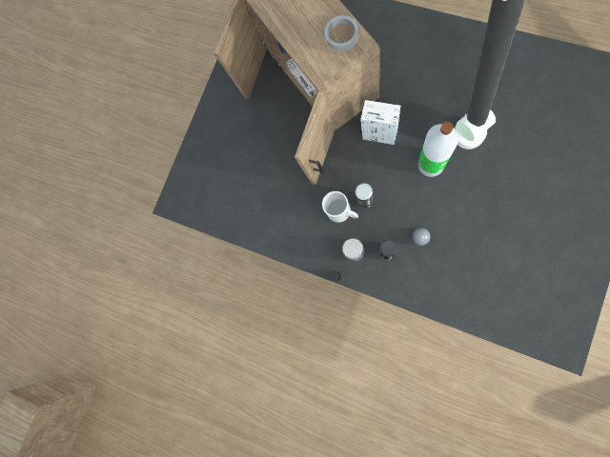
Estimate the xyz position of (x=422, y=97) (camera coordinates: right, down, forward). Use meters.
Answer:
(0.411, -0.456, 1.327)

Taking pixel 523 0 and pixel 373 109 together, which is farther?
pixel 373 109

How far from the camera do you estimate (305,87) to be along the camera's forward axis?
4.456 ft

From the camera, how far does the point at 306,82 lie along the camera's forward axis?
1.360 meters

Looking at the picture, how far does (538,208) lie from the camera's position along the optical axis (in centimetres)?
120.3

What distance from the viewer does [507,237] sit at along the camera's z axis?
1.208 meters

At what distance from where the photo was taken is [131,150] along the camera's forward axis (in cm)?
230.6

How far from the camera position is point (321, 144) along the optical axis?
1253 millimetres

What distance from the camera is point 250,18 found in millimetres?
1284

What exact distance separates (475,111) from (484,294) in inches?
22.14

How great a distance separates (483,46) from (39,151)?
2524mm

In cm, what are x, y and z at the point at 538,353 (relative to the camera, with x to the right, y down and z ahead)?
(71.6, 38.3, 114.3)

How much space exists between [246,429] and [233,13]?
1821 mm

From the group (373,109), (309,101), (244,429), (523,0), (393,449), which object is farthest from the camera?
(244,429)

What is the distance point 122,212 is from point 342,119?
151.0 cm

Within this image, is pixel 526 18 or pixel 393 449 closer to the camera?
pixel 393 449

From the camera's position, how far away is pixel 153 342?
210.9 cm
